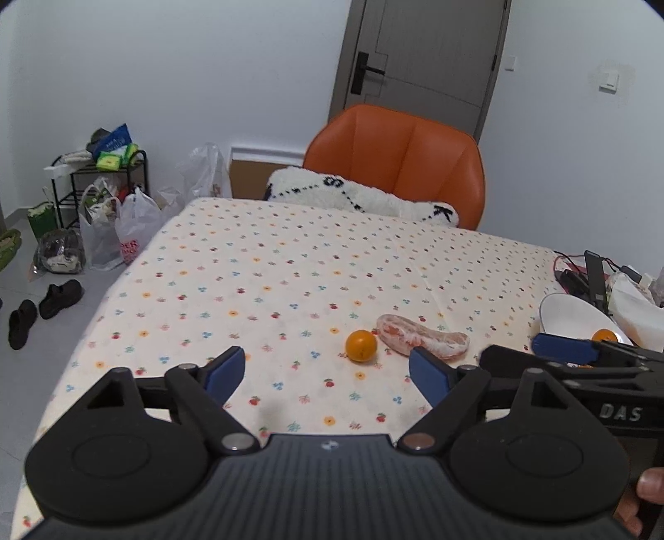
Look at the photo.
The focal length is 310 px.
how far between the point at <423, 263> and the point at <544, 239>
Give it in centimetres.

Approx. 107.1cm

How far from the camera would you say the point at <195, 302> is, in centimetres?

Approx. 26.3cm

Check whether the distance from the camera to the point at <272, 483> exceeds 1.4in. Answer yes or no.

Yes

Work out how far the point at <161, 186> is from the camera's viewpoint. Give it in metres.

Approx. 1.587m

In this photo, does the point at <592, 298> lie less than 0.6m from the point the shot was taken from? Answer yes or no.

Yes

